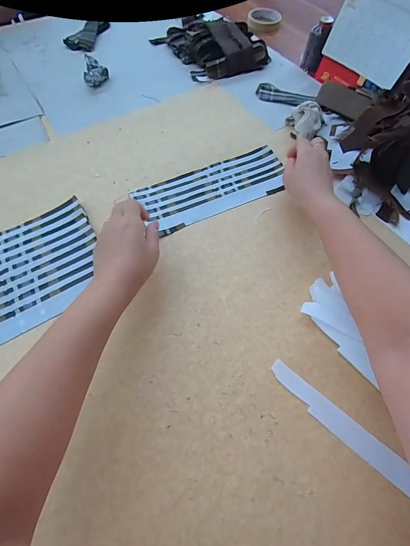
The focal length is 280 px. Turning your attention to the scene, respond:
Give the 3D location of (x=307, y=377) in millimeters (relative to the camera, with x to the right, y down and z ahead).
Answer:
(122, 125, 332)

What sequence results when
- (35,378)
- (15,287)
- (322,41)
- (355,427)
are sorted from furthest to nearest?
(322,41), (15,287), (355,427), (35,378)

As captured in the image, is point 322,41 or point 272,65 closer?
point 322,41

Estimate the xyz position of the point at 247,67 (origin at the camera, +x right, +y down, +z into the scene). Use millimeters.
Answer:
(94, -450, 620)

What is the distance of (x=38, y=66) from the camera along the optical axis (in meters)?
0.616

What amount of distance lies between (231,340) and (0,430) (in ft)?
0.775

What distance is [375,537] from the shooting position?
257mm

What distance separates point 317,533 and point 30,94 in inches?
31.95

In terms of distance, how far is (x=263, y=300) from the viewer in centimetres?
38.3

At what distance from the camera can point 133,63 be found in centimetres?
63.7

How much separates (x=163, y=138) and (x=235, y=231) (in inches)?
9.46

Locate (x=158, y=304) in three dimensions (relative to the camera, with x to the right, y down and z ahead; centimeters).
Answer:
(-6.1, 4.1, 37.6)

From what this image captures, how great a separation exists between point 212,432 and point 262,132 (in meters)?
0.505

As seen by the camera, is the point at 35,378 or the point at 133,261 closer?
the point at 35,378

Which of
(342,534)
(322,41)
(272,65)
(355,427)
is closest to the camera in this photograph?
(342,534)

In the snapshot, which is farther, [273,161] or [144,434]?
[273,161]

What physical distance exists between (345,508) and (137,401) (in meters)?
0.234

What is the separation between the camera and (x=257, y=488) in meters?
0.281

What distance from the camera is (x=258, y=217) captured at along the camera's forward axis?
0.449 m

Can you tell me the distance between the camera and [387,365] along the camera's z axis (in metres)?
0.256

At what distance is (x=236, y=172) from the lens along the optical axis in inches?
19.13

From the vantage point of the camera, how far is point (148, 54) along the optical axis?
650 millimetres

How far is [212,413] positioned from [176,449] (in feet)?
0.167
